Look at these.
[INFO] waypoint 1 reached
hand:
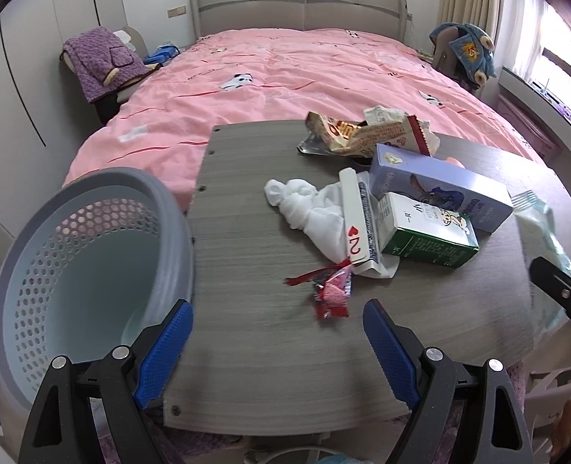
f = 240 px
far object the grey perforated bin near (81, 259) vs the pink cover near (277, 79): the pink cover
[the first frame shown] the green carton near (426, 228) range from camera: 5.8 inches
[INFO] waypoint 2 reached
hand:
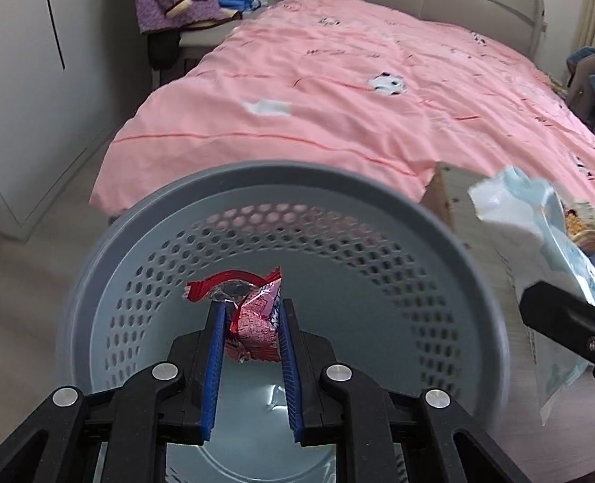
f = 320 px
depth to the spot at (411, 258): 9.6 inches
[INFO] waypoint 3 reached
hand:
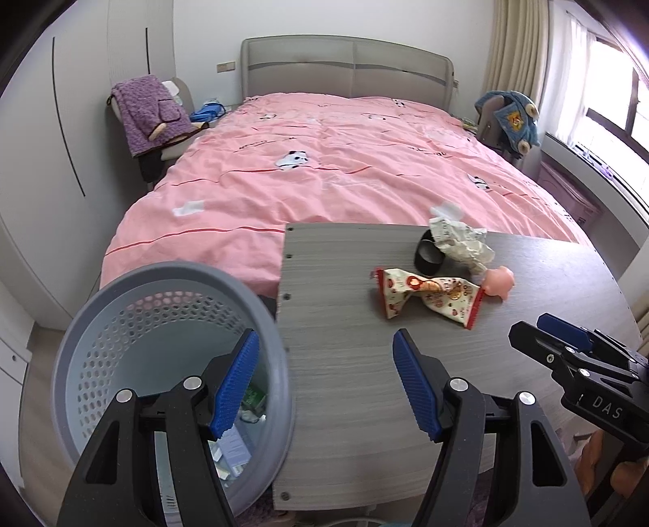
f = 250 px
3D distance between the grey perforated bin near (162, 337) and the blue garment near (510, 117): 84.1 inches
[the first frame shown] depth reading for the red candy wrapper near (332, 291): 5.2 inches
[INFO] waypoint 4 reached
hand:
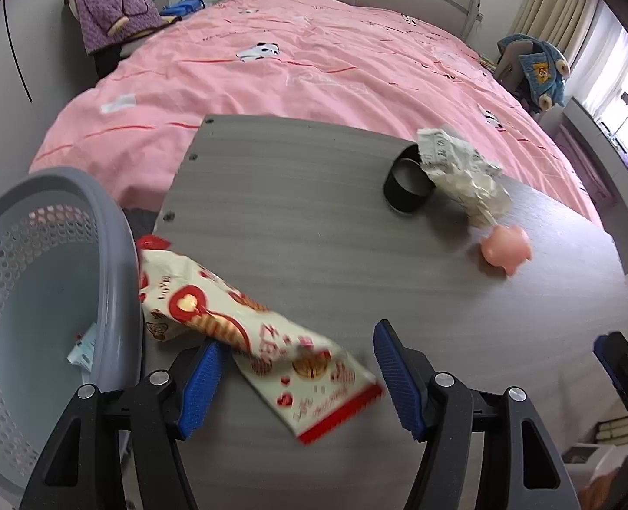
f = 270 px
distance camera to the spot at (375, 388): 4.9 inches
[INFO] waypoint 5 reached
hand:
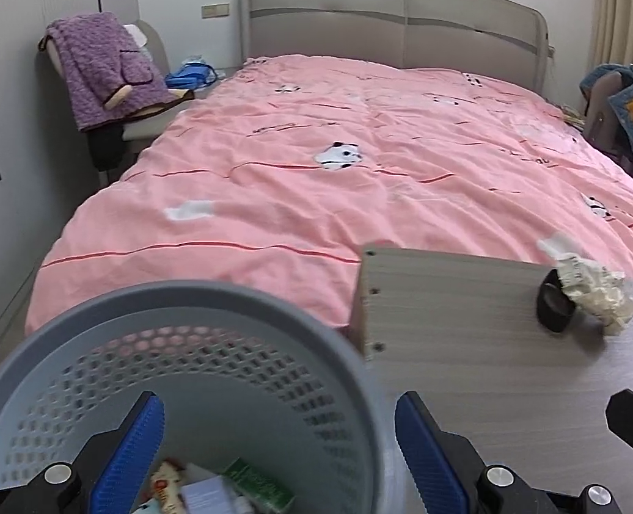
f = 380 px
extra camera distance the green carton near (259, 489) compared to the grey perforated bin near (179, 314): 2.8 inches
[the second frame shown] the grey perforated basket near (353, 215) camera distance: 10.1 inches
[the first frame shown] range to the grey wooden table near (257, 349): 5.2 inches
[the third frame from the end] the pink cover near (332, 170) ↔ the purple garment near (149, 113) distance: 42.9 inches
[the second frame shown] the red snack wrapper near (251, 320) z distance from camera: 4.3 inches
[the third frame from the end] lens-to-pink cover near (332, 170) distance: 22.9 inches
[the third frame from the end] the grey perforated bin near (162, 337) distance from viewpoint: 11.0 inches
